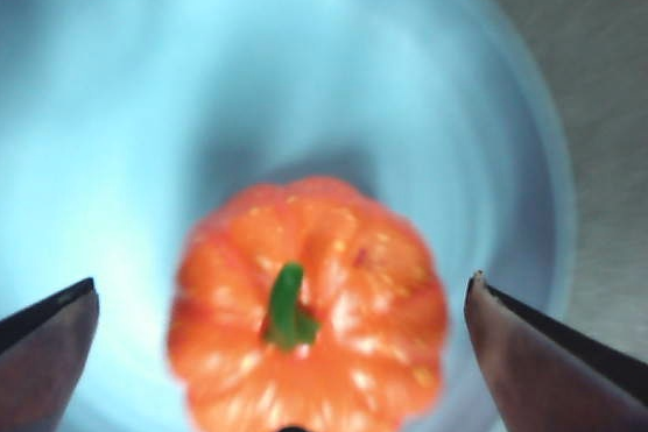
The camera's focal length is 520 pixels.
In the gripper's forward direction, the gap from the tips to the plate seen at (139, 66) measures 2.6 in.
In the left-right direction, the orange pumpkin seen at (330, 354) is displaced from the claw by 0.5 in to the right.
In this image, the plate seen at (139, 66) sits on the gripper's left.
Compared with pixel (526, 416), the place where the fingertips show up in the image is higher.
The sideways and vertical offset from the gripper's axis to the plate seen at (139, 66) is 1.9 in to the left and 1.9 in up.
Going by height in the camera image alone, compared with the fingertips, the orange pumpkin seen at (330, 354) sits lower.
